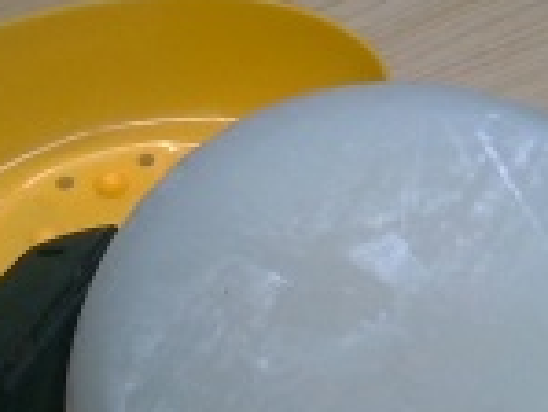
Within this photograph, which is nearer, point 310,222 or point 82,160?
point 310,222

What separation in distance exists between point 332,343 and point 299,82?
0.438ft

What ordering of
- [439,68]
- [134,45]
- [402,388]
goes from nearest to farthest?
[402,388] < [134,45] < [439,68]

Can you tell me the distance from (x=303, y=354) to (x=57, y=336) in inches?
1.00

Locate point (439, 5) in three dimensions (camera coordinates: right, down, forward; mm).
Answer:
(58, -70, 279)

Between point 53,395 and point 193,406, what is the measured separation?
0.017 meters

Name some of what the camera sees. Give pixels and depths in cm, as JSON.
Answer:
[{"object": "shallow yellow bowl", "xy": [31, 152], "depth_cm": 19.2}, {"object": "white ball", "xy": [417, 384], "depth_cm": 6.5}]

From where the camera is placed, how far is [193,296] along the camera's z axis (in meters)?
0.072

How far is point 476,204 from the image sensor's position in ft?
0.239

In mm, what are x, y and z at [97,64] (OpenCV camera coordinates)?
(-41, -33, 191)

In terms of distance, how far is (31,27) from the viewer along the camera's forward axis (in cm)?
18.1

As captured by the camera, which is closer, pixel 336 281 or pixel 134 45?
pixel 336 281

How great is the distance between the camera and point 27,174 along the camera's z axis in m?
0.192

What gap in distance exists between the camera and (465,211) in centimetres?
7.3

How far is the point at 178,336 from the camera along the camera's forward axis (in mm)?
70

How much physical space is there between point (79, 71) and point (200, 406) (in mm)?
138

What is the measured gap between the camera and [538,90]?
0.849 ft

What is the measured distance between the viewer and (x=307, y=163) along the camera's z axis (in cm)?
7.7
